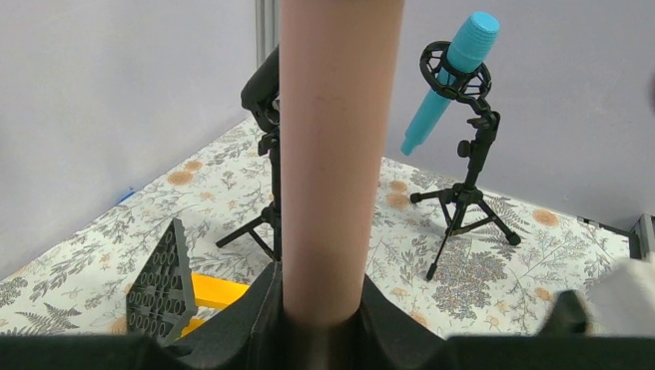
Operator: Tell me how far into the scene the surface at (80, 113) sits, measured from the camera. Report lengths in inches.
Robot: ~21.5 in
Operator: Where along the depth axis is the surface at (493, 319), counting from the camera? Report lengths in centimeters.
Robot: ~51.6 cm
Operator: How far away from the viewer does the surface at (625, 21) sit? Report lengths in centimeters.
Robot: ~60.5 cm
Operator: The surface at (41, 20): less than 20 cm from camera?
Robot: no
